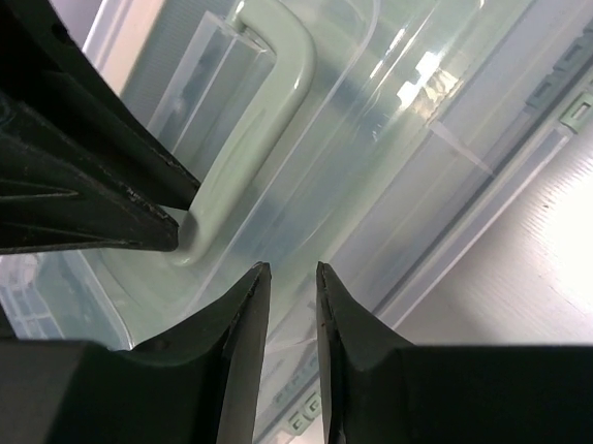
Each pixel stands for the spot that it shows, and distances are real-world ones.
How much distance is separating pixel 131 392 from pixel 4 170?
131 millimetres

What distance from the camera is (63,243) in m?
0.156

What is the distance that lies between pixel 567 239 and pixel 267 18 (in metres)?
0.248

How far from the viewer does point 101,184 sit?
0.145m

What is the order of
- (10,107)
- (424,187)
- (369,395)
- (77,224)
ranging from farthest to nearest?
1. (424,187)
2. (77,224)
3. (10,107)
4. (369,395)

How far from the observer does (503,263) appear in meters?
0.295

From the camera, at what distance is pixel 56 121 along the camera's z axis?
0.166 meters

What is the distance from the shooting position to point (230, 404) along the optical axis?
0.084 m

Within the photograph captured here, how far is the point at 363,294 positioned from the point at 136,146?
0.391 feet

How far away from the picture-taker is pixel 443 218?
17.8 centimetres

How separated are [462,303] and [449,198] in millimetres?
165

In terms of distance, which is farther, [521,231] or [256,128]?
[521,231]

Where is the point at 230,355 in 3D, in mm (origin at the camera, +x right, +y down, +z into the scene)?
(-13, 27, 82)

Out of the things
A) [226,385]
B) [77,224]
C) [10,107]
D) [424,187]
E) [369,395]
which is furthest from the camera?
[424,187]

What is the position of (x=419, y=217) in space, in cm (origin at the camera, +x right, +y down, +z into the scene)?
(5.5, -0.2, 18.0)

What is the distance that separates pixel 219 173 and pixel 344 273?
0.074m

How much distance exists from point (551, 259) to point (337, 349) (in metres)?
0.260

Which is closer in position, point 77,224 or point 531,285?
point 77,224

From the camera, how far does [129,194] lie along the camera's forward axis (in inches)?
5.88

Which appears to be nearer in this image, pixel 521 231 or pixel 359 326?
pixel 359 326

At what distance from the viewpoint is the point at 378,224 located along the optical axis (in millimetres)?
183

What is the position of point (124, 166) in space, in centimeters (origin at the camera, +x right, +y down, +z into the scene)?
(-7.3, -2.3, 17.3)

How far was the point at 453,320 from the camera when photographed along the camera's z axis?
1.028 ft
